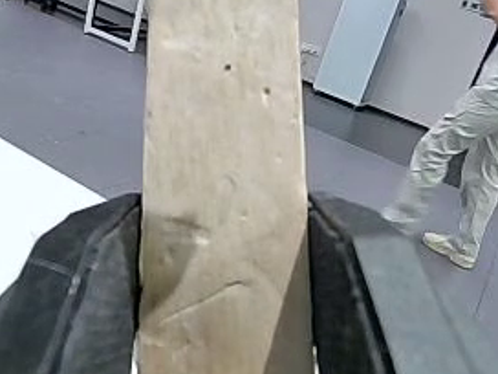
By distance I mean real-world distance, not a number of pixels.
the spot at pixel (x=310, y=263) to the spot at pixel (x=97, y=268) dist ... 3.6cm
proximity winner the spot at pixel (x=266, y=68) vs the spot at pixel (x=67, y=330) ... the spot at pixel (x=67, y=330)
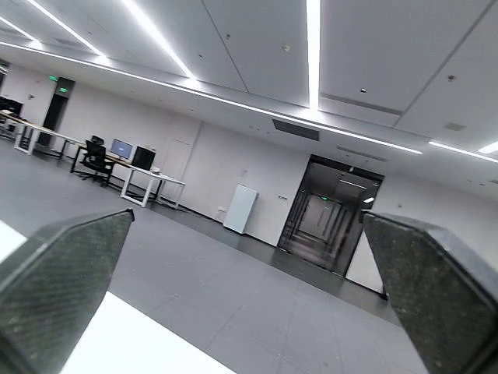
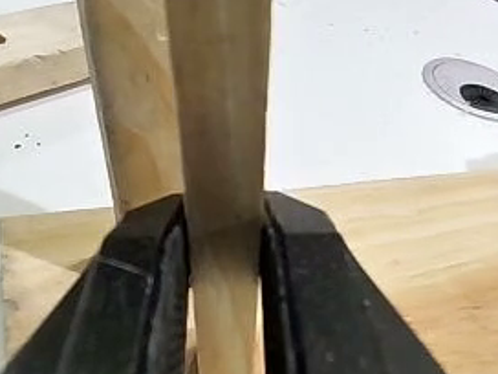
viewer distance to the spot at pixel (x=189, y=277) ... 9.5cm
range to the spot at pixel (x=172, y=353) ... 7.7cm
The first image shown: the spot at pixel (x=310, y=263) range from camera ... 9.3cm
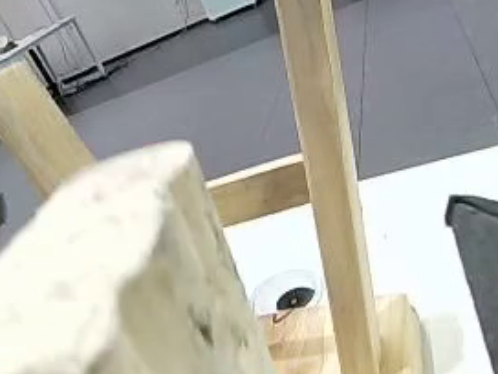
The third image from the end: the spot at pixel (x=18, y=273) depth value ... 4.8cm
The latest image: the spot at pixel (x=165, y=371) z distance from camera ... 5.9cm
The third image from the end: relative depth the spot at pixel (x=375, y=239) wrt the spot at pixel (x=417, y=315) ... 2.3cm
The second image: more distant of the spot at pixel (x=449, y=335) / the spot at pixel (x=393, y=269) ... the spot at pixel (x=393, y=269)
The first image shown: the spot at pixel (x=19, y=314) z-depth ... 6.4cm
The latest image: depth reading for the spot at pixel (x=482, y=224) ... 9.0cm
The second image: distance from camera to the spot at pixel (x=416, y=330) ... 6.5cm
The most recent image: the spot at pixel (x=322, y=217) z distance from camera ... 26.3cm
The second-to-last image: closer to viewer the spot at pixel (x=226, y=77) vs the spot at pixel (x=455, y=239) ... the spot at pixel (x=226, y=77)
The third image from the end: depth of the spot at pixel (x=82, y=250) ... 6.7cm
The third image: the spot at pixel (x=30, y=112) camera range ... 21.4cm
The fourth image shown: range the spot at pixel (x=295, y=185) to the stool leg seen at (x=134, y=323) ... 21.8cm
